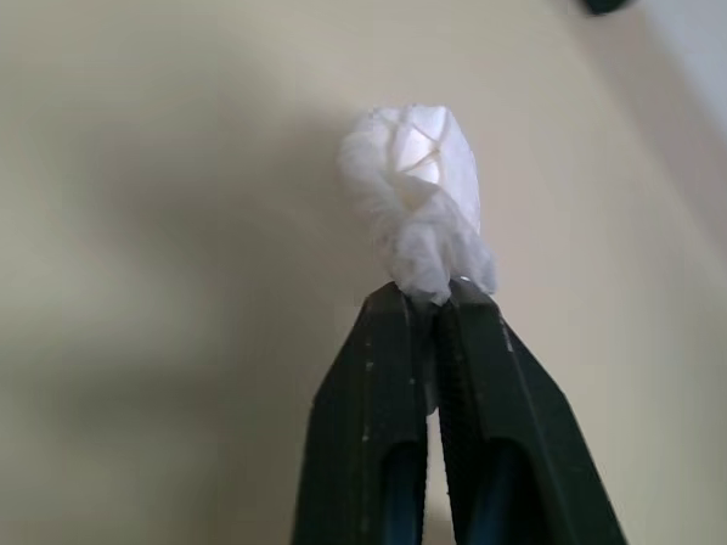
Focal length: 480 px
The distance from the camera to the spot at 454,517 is 7 cm.
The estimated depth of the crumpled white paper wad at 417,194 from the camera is 10 cm.
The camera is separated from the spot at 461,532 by 7 cm.
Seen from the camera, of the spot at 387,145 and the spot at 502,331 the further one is the spot at 387,145.
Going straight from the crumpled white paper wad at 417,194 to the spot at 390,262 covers 2 cm.
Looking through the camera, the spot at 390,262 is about 8 cm away.
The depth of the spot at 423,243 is 8 cm.
